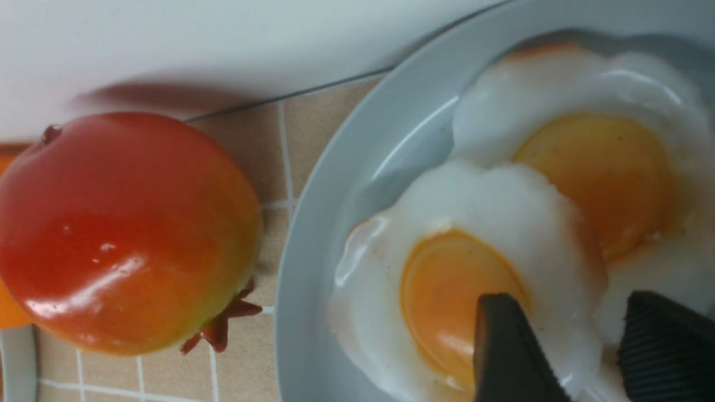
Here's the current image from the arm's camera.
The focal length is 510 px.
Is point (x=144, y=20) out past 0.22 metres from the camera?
nope
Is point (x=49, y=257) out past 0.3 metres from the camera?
nope
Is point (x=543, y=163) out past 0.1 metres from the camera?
yep
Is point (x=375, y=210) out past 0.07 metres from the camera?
yep
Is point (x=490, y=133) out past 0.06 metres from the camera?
yep
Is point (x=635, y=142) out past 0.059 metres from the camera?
yep
